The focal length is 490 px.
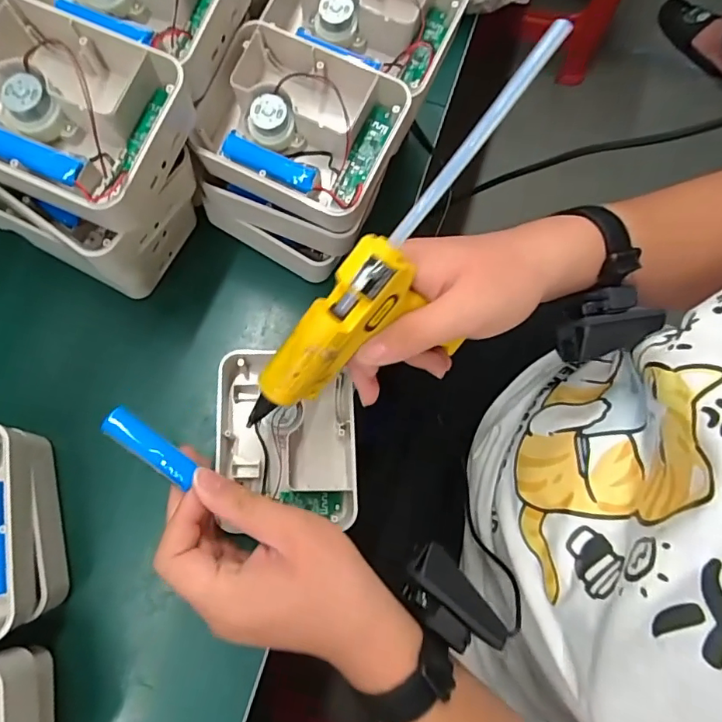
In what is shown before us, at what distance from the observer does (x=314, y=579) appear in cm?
27.7

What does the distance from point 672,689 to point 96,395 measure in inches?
15.67

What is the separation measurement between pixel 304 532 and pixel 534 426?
8.75 inches

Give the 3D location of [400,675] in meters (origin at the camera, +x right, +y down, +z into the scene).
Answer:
(0.018, 0.175, 0.290)

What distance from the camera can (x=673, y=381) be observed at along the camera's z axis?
1.011ft

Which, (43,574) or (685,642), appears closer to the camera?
(685,642)

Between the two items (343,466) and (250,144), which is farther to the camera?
(343,466)

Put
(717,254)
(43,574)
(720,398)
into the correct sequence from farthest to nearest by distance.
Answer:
(717,254), (43,574), (720,398)

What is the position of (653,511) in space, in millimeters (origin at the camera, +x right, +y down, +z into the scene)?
(165, 87, 319)

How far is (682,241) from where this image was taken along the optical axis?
1.240ft

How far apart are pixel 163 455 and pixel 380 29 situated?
0.33 m

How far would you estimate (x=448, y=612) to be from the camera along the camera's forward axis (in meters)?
0.32

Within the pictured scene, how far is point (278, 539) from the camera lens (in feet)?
0.93

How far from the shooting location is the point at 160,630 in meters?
0.35

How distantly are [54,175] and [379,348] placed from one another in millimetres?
211

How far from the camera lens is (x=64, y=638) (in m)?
0.34

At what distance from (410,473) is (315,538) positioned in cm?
33.0

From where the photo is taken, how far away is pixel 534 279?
0.30m

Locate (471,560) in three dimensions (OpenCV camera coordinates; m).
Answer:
(0.094, 0.180, 0.474)

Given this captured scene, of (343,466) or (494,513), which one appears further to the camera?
(494,513)

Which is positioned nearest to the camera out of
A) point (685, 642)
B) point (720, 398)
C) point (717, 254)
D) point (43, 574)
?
point (685, 642)

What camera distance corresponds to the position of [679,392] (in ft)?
0.99

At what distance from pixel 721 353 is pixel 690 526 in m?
0.09
